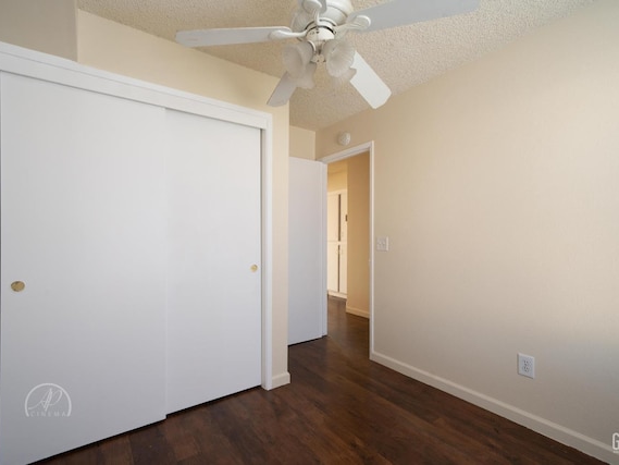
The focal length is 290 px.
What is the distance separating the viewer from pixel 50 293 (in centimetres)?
152

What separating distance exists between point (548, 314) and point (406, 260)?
100cm

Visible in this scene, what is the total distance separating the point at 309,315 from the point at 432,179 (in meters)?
1.95

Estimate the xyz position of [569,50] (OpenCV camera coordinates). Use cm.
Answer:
(146, -102, 165)

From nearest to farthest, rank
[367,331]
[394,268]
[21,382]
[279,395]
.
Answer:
1. [21,382]
2. [279,395]
3. [394,268]
4. [367,331]

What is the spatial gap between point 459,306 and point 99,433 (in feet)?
7.92

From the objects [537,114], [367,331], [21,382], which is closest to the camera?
[21,382]

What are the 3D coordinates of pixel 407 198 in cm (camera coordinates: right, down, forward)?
(84, -29, 251)

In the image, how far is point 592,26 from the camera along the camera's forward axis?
1.57m

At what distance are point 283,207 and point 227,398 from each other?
4.83 feet

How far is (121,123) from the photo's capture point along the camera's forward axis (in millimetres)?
1703

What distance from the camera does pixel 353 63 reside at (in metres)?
1.21

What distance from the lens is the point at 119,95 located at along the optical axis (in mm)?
1679

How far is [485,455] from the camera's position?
61.2 inches

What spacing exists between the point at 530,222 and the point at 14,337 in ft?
9.53

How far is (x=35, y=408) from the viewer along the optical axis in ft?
4.87

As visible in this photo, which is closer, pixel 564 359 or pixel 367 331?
pixel 564 359

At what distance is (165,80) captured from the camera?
6.06 ft

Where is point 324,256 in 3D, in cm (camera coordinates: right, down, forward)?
(18, 28, 345)

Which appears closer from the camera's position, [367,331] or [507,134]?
[507,134]

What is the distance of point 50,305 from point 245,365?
127cm

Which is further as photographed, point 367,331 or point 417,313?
point 367,331

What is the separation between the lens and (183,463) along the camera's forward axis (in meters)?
1.49
